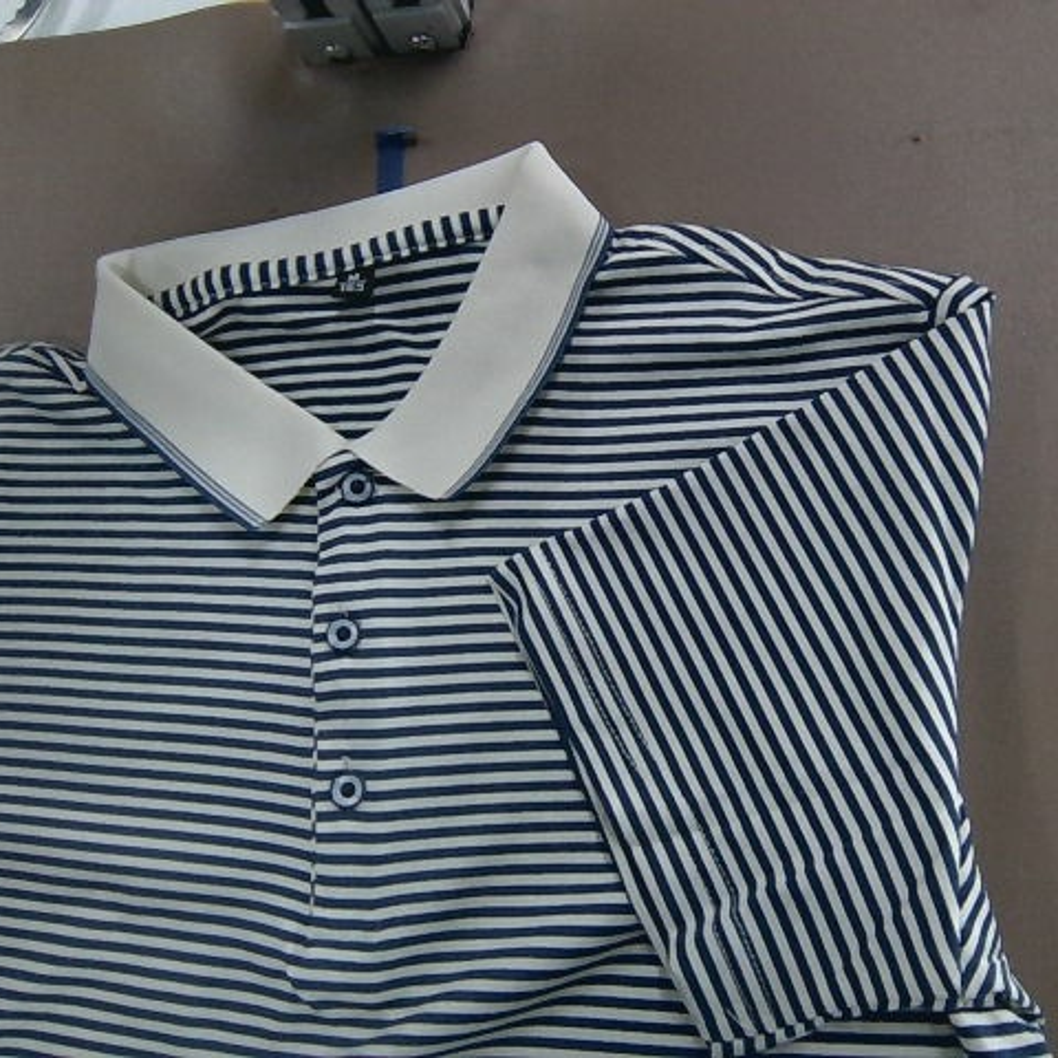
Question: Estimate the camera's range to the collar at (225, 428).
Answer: That's 352 millimeters.

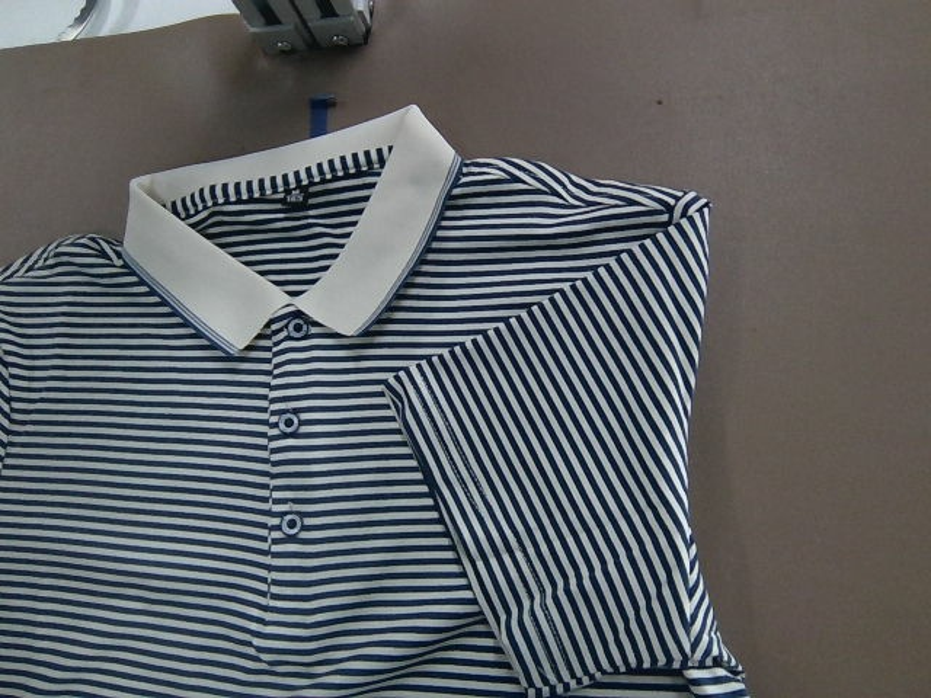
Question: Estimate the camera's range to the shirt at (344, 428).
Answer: That's 340 millimeters.

